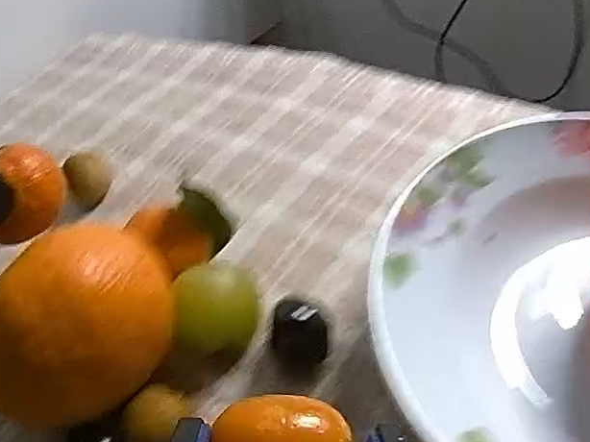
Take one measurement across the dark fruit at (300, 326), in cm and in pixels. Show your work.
Real span ≈ 2.4 cm
Endpoints: (297, 369), (302, 299)
Apparent span = √((302 − 297)² + (369 − 299)²) = 70 px
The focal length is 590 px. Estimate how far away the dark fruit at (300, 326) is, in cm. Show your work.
Depth = focal length × real span ÷ apparent span = 590 × 2.4 ÷ 70 = 20.2 cm
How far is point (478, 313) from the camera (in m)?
0.193
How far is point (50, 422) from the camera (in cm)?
17.3
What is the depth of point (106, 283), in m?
0.170
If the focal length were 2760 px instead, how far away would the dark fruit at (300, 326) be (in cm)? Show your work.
Depth = focal length × real span ÷ apparent span = 2760 × 2.4 ÷ 70 = 94.6 cm
